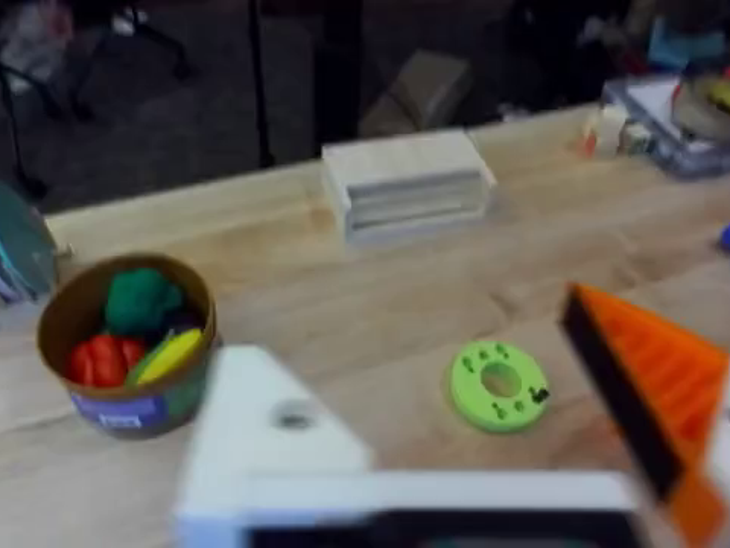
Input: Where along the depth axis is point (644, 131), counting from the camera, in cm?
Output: 77.3
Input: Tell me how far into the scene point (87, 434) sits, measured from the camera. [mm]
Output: 475
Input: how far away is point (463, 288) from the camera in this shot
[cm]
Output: 61.3
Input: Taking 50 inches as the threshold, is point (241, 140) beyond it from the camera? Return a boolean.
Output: true
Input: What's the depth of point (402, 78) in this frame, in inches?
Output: 92.9
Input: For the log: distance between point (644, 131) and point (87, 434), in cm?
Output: 76.6
